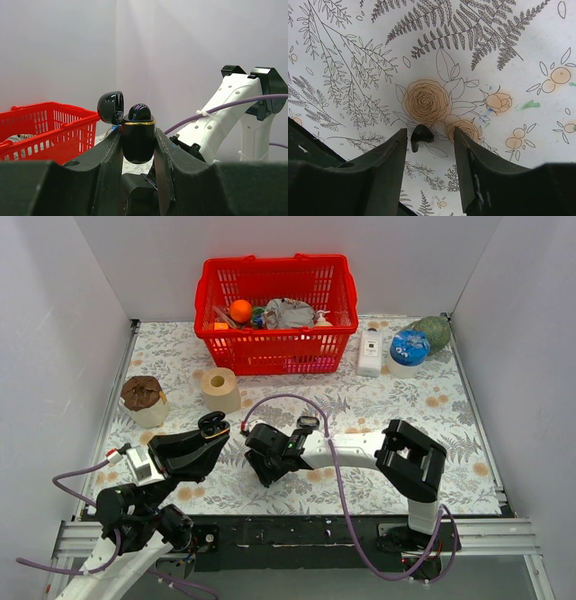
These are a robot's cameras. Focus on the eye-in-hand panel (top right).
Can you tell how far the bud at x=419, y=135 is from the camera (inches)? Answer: It's 5.9 inches away.
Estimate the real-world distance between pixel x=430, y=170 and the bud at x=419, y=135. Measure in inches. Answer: It comes to 1.8 inches.
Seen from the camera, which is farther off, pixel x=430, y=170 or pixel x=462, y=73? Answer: Pixel x=430, y=170 is further.
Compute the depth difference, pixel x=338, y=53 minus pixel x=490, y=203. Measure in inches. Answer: 3.2 inches farther.
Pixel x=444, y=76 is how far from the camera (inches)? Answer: 5.3 inches.
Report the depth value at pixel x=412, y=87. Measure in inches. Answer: About 5.6 inches from the camera.
